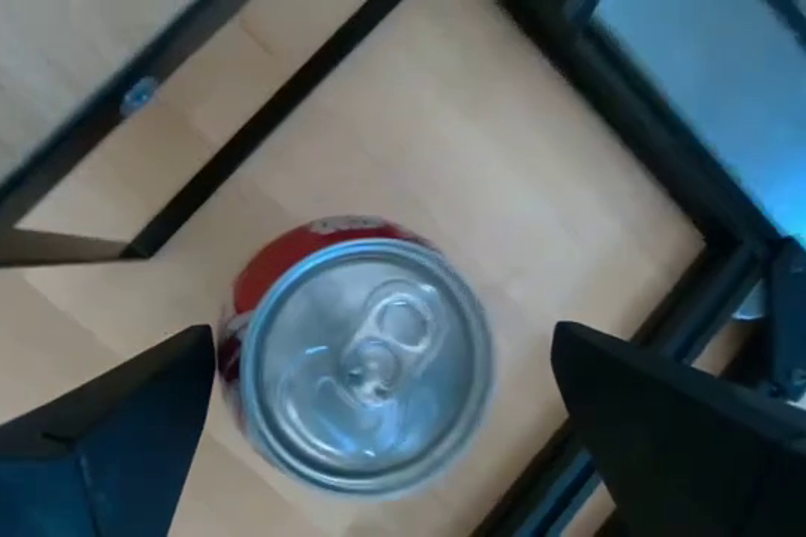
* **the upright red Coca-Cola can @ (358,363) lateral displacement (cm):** left: 0.5
